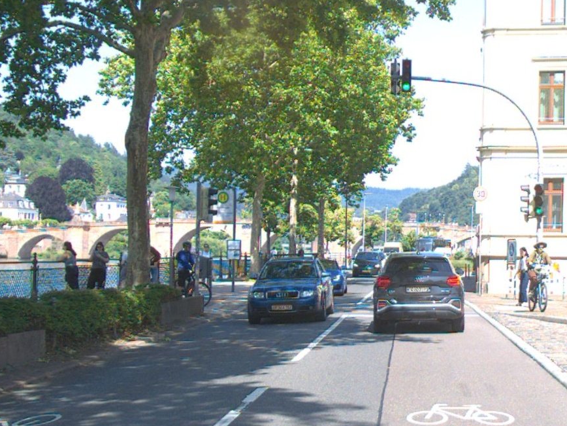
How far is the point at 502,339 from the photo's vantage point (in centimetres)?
1815

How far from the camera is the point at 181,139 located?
49.2 metres

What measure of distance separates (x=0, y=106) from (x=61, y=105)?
1490 millimetres

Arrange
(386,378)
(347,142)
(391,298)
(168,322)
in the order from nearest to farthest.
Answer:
1. (386,378)
2. (391,298)
3. (168,322)
4. (347,142)

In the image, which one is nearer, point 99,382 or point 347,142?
point 99,382

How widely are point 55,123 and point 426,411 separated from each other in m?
19.5

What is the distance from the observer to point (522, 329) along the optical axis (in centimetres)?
1974

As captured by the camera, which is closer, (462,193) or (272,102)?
(462,193)

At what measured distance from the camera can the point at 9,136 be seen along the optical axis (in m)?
27.8

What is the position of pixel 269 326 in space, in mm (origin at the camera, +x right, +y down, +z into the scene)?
(-290, 2315, 22697)

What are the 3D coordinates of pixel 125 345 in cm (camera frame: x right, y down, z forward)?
(-277, 224, 1920)

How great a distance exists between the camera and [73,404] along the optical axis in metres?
11.8

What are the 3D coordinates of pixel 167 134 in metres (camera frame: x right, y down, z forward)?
(-5.22, -3.38, 49.50)

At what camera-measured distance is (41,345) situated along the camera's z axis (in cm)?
1610

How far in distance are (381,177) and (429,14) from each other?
5367 cm

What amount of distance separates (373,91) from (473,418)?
125 ft

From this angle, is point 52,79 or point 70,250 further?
point 70,250

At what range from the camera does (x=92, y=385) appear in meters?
13.5

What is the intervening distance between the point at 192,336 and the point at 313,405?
36.5 ft

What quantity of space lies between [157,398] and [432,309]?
8.64 meters

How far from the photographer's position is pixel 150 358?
665 inches

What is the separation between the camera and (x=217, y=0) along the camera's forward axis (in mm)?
17803

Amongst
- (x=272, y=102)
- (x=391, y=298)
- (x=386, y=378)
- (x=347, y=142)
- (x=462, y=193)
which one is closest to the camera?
(x=386, y=378)
